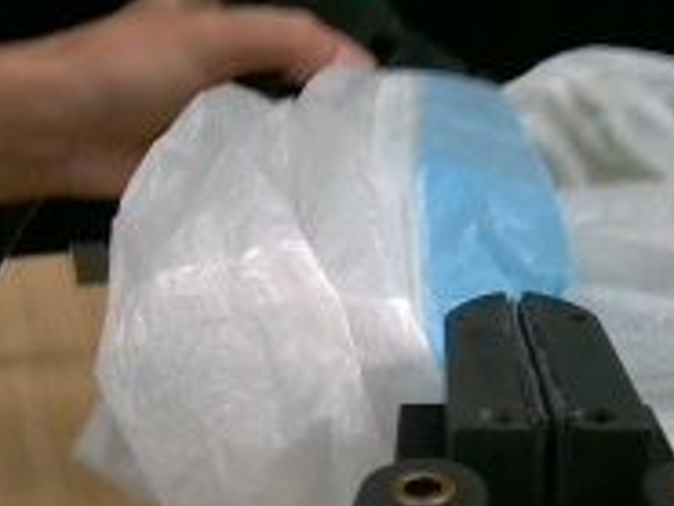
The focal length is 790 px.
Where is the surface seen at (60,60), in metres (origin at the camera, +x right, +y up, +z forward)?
(-0.093, 0.065, 0.291)

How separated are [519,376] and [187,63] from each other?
8.83 inches

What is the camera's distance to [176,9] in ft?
0.973

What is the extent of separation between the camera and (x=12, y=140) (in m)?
0.296

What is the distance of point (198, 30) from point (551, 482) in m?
0.238

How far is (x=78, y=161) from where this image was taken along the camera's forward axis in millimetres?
307

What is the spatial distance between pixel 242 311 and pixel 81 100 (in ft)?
0.561

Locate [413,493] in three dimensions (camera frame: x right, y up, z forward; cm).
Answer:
(0.7, -2.1, 6.8)

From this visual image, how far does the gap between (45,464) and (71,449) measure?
1.2 centimetres

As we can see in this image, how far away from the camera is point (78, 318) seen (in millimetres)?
453

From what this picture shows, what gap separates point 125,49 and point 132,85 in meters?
0.012

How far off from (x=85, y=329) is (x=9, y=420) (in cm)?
7.6

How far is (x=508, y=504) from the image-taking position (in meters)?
0.077

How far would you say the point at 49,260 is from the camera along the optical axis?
50.3 centimetres

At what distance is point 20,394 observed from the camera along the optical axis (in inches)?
15.59

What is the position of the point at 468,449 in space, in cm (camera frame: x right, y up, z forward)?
(1.3, -2.0, 7.7)

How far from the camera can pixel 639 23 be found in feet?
4.712

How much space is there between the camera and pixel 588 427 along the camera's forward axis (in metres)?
0.075

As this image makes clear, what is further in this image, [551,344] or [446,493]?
[551,344]
